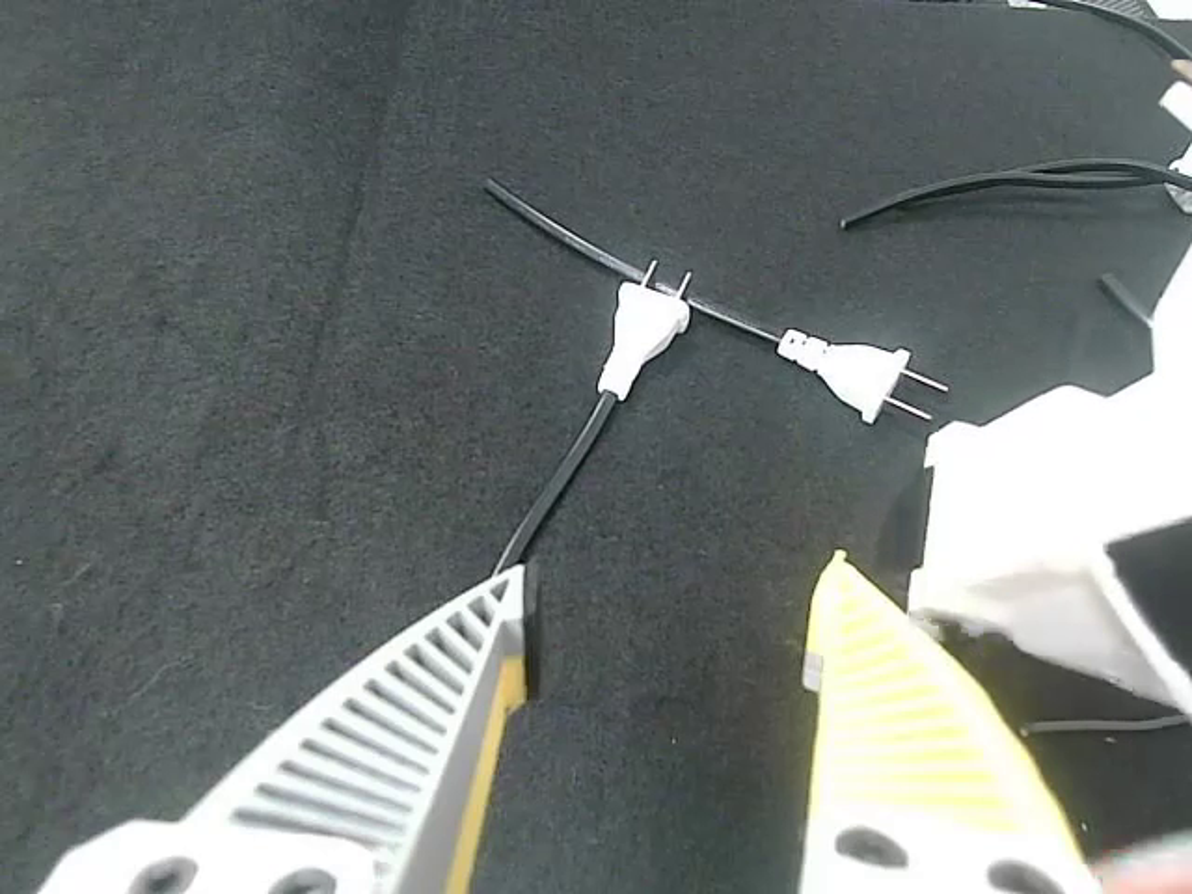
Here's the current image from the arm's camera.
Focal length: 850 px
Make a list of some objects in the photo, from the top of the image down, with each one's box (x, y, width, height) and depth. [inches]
black cable: [1036, 0, 156, 60], 15.2 in
black cable: [840, 158, 352, 71], 13.2 in
black cable: [484, 179, 296, 166], 12.3 in
white power plug: [598, 261, 93, 139], 10.8 in
black cable: [1097, 274, 56, 54], 11.9 in
white power plug: [777, 330, 171, 95], 10.5 in
black cable: [492, 391, 126, 185], 9.4 in

